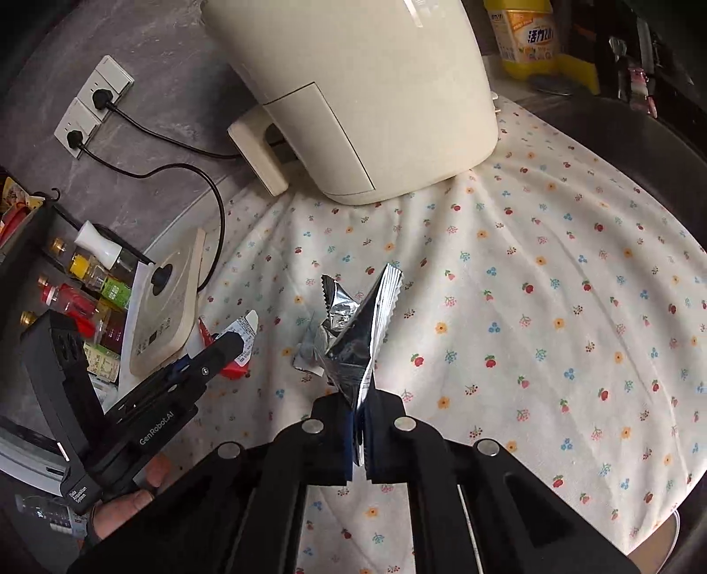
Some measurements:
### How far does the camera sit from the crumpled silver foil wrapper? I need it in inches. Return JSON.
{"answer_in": 4.0}

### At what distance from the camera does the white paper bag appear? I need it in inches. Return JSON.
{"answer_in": null}

